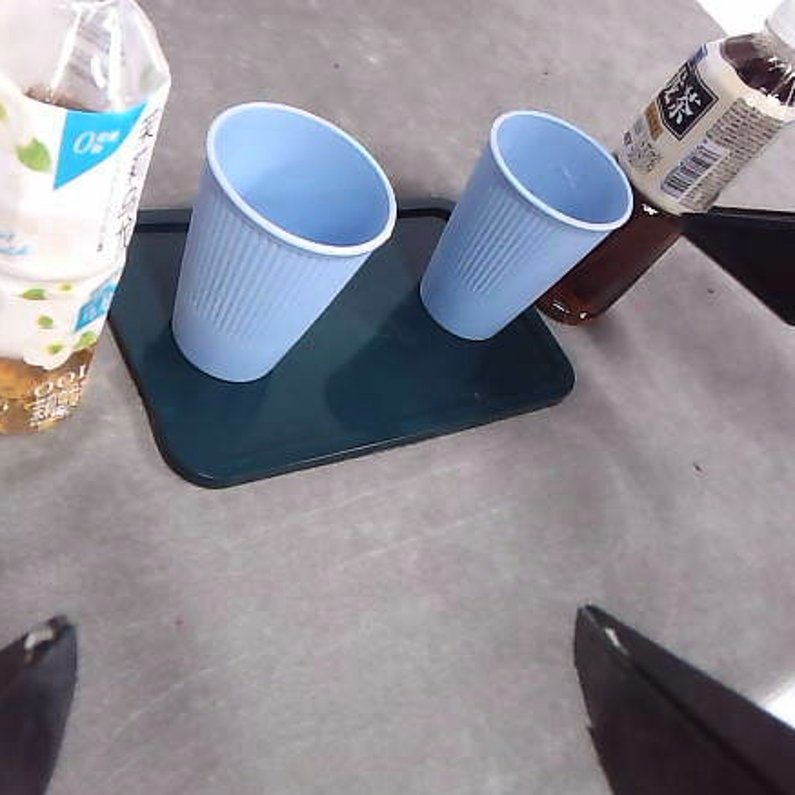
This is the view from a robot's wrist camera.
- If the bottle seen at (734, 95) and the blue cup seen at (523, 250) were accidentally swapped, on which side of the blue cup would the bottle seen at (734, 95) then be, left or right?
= left
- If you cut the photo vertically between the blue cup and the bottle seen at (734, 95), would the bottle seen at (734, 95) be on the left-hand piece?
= no
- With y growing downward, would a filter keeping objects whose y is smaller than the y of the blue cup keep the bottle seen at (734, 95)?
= yes
